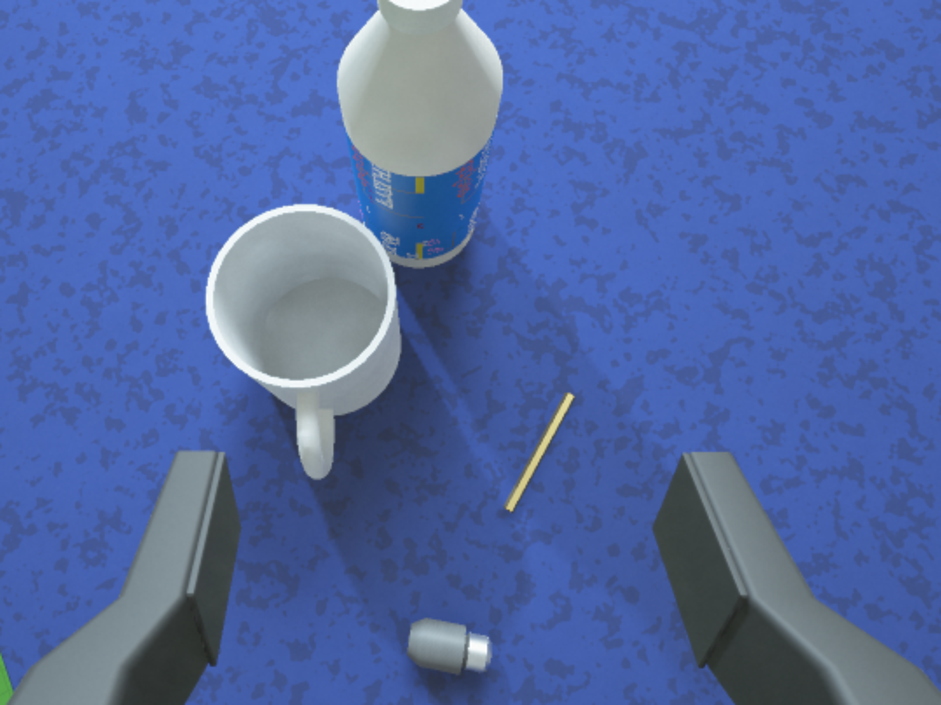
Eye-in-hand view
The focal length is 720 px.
Where is the driver bit left-right relative to the gripper fingers, and how far? No need to be exact.
Answer:
right by 7 cm
Where is the mug left-right relative to the gripper fingers, and how far? No need to be exact.
Answer:
left by 5 cm
Where is the point at (924, 301) left-right relative to the gripper fingers, and how far? No need to be exact.
Answer:
right by 30 cm
